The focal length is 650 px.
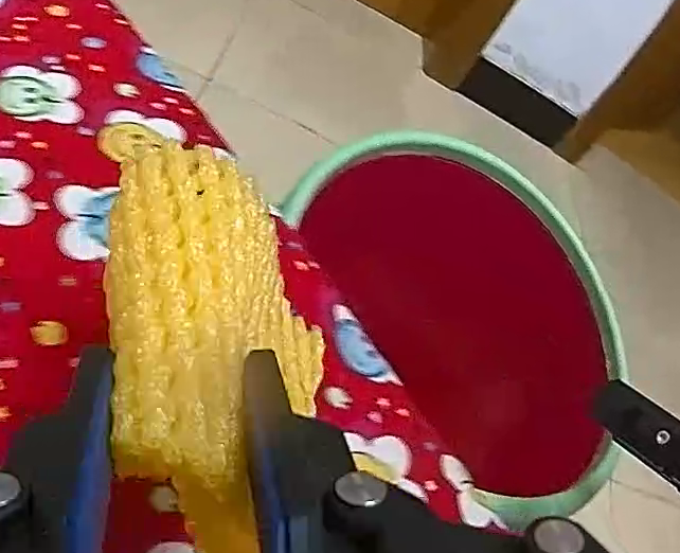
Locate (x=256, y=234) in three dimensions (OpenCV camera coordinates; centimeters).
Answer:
(-1.7, -0.9, 13.2)

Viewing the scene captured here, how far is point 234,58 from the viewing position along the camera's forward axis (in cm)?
131.0

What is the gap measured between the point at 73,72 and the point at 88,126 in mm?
36

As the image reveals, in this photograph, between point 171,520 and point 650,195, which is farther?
point 650,195

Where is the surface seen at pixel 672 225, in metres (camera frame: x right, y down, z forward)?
(1.098, -0.131, 1.932)

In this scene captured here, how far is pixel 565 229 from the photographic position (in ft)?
1.392

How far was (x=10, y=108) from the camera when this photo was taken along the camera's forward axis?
0.758 feet

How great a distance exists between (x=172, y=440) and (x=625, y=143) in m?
2.306

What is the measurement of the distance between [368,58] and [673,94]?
1.386 meters

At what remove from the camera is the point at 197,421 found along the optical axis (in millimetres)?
98

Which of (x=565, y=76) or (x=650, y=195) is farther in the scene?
(x=650, y=195)

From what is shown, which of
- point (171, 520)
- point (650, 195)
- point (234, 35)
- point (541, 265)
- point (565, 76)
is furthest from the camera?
point (650, 195)

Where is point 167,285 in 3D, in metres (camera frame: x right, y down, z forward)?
(-0.030, 0.002, 0.112)

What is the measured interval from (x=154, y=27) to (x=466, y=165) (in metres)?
1.048

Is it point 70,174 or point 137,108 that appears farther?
point 137,108

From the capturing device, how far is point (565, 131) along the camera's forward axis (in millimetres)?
1736

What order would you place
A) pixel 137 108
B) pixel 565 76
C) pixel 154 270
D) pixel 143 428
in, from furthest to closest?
pixel 565 76, pixel 137 108, pixel 154 270, pixel 143 428

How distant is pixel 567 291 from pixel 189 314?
37.1cm

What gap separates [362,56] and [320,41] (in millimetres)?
119

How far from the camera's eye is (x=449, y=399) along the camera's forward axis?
0.522 m

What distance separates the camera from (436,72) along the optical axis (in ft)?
5.459

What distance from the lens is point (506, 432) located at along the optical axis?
45.1cm

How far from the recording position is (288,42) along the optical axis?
1.447 metres
